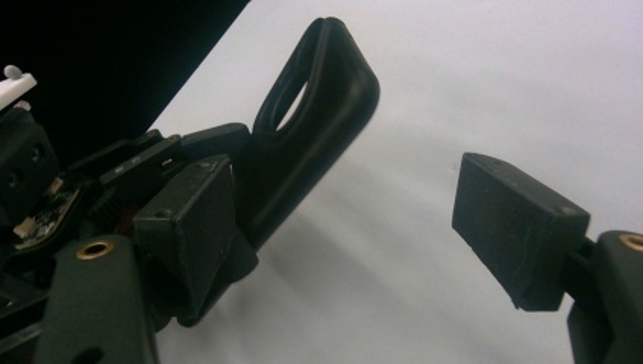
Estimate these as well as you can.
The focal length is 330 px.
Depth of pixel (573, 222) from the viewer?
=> 6.8 centimetres
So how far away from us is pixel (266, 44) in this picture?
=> 40.2 centimetres
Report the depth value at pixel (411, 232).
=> 20.5 centimetres
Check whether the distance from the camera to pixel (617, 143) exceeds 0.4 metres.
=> no
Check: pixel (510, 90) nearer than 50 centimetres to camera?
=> yes
